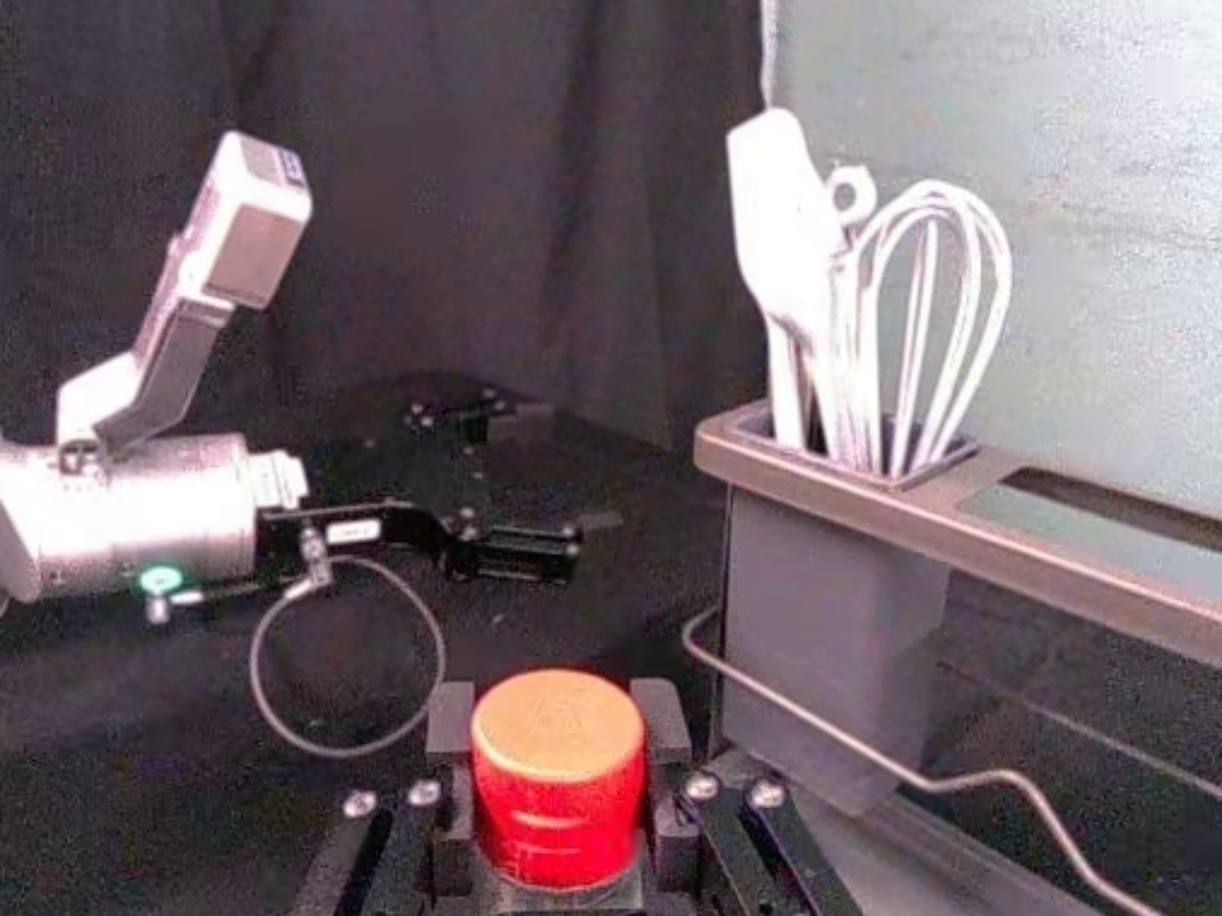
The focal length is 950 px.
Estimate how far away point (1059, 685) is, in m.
0.437
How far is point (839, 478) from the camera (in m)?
0.277
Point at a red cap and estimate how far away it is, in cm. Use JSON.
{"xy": [555, 772], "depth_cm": 11.4}
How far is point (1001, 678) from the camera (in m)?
0.446
